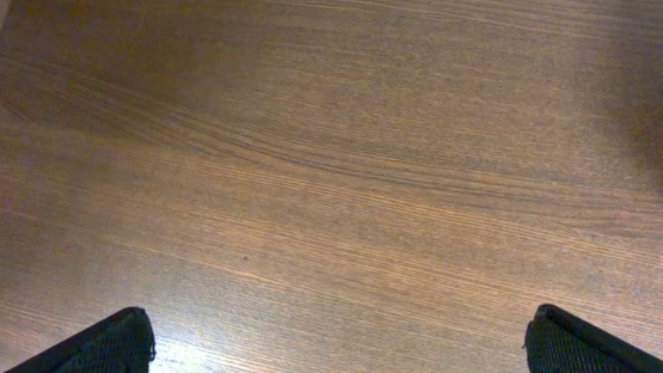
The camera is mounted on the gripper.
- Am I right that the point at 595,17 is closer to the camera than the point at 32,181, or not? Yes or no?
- Yes.
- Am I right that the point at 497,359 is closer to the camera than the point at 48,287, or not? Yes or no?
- Yes.
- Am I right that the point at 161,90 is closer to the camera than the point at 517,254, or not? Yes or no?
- No.
